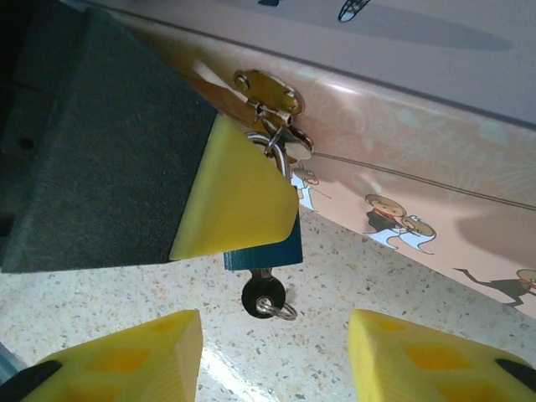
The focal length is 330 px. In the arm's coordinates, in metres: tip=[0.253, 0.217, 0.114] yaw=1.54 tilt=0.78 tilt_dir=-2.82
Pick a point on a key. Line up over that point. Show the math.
Key: at (261, 295)
Spot straight below the gripper: (332, 309)
Offset right in the image ≈ -0.006 m
Offset up in the image ≈ 0.008 m
Image right, in the arm's axes = (cos(yaw), sin(yaw)) = (cos(1.54), sin(1.54)) = (0.031, 1.000)
Image up, in the arm's axes = (-sin(yaw), cos(yaw)) = (-1.000, 0.031)
Move = offset right * image right + offset up * image up = -0.006 * (0.031, 1.000) + 0.008 * (-1.000, 0.031) = (-0.008, -0.006) m
New position = tip + move = (0.253, 0.217) + (-0.008, -0.006) = (0.245, 0.211) m
Distance to move = sqrt((-0.008)^2 + (-0.006)^2) = 0.010 m
Lined up to begin with (within 0.02 m)? 0.010 < 0.02, so yes
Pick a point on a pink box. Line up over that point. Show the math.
Pink box: at (435, 188)
Spot straight below the gripper: (332, 309)
Offset right in the image ≈ 0.047 m
Offset up in the image ≈ 0.035 m
Image right, in the arm's axes = (cos(yaw), sin(yaw)) = (cos(1.54), sin(1.54)) = (0.031, 1.000)
Image up, in the arm's axes = (-sin(yaw), cos(yaw)) = (-1.000, 0.031)
Move = offset right * image right + offset up * image up = 0.047 * (0.031, 1.000) + 0.035 * (-1.000, 0.031) = (-0.034, 0.048) m
New position = tip + move = (0.253, 0.217) + (-0.034, 0.048) = (0.219, 0.265) m
Distance to move = sqrt((-0.034)^2 + 0.048^2) = 0.059 m
Lined up to begin with (within 0.02 m)? 0.059 >= 0.02, so no
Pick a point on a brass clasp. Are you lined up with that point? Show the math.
Brass clasp: at (266, 91)
Spot straight below the gripper: (332, 309)
Offset right in the image ≈ 0.006 m (measured in the arm's xy plane; from this camera angle, the point appears left of the landing spot)
Offset up in the image ≈ 0.062 m
Image right, in the arm's axes = (cos(yaw), sin(yaw)) = (cos(1.54), sin(1.54)) = (0.031, 1.000)
Image up, in the arm's axes = (-sin(yaw), cos(yaw)) = (-1.000, 0.031)
Move = offset right * image right + offset up * image up = 0.006 * (0.031, 1.000) + 0.062 * (-1.000, 0.031) = (-0.062, 0.008) m
New position = tip + move = (0.253, 0.217) + (-0.062, 0.008) = (0.191, 0.225) m
Distance to move = sqrt((-0.062)^2 + 0.008^2) = 0.063 m
Lined up (within 0.02 m)? 0.063 >= 0.02, so no
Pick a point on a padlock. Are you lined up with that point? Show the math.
Padlock: at (261, 249)
Spot straight below the gripper: (332, 309)
Offset right in the image ≈ -0.003 m
Offset up in the image ≈ 0.021 m
Image right, in the arm's axes = (cos(yaw), sin(yaw)) = (cos(1.54), sin(1.54)) = (0.031, 1.000)
Image up, in the arm's axes = (-sin(yaw), cos(yaw)) = (-1.000, 0.031)
Move = offset right * image right + offset up * image up = -0.003 * (0.031, 1.000) + 0.021 * (-1.000, 0.031) = (-0.021, -0.002) m
New position = tip + move = (0.253, 0.217) + (-0.021, -0.002) = (0.232, 0.215) m
Distance to move = sqrt((-0.021)^2 + (-0.002)^2) = 0.021 m
Lined up (within 0.02 m)? 0.021 >= 0.02, so no
